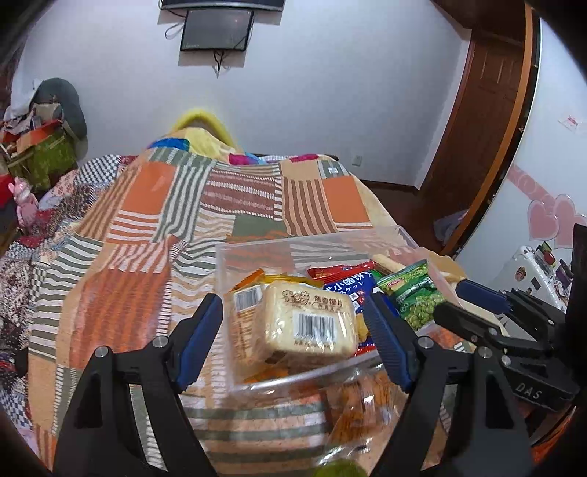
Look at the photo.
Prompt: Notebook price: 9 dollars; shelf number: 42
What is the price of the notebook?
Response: 9 dollars

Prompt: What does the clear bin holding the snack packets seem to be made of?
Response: Clear plastic

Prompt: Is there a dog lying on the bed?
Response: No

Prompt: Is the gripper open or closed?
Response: Open

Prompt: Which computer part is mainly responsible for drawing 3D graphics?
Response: The graphics card (GPU)

Prompt: From the viewpoint of this shot, is the patchwork bed at [154, 228] under 30 cm away?
Response: nope

